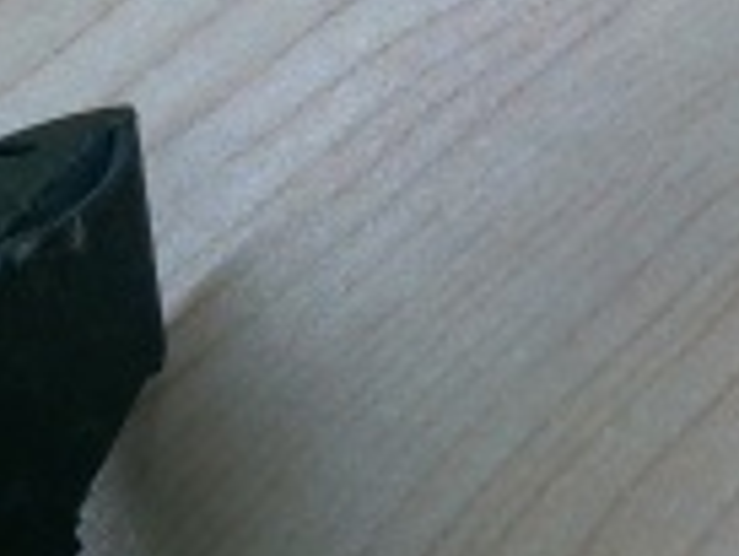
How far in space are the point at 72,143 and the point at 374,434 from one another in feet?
0.115

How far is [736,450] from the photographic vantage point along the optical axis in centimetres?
9.6

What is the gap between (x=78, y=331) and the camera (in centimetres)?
8.0

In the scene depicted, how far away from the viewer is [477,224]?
0.106 m

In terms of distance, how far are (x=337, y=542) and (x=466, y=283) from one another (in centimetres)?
2.5

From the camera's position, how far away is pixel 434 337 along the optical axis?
103 millimetres

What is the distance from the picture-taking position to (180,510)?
0.101 metres

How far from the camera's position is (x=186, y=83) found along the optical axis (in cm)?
11.6

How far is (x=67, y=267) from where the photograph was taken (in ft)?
0.257

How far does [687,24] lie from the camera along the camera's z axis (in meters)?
0.111

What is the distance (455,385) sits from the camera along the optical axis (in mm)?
101

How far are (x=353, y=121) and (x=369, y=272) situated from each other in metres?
0.015

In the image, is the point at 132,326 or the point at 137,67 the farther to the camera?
the point at 137,67

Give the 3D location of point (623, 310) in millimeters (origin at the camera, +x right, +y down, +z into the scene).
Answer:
(22, 3, 102)

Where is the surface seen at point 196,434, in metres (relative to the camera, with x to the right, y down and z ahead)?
(-0.014, 0.013, 0.103)

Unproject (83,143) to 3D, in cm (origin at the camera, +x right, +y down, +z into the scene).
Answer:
(-1.9, -0.9, 8.4)

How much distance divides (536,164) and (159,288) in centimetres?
3.5

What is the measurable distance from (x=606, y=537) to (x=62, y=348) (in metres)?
0.045
